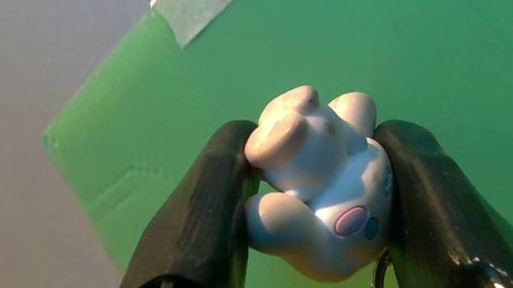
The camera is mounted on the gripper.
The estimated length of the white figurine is 36 millimeters.
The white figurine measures 25 millimeters across.
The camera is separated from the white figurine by 77 millimeters.
